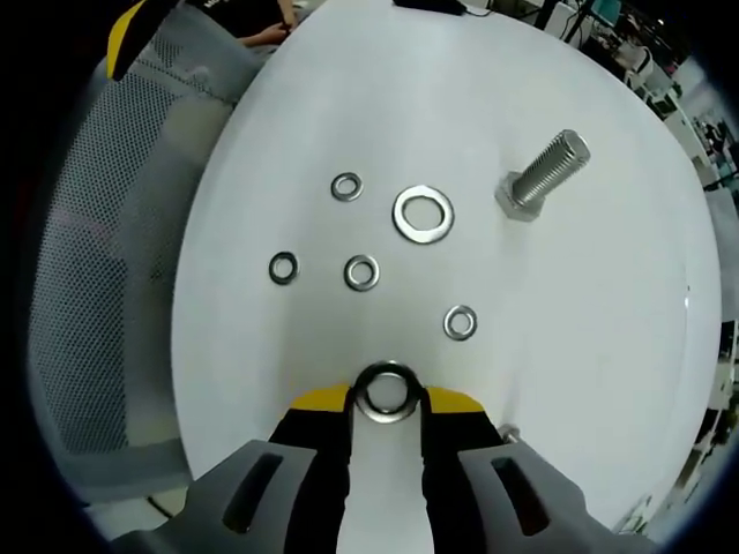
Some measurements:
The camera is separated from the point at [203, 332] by 12.8 cm.
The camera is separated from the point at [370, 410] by 11.9 cm.
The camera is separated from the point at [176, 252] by 14.1 cm.
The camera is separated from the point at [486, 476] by 4.5 cm.
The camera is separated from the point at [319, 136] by 14.2 cm.
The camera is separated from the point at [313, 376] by 12.3 cm.
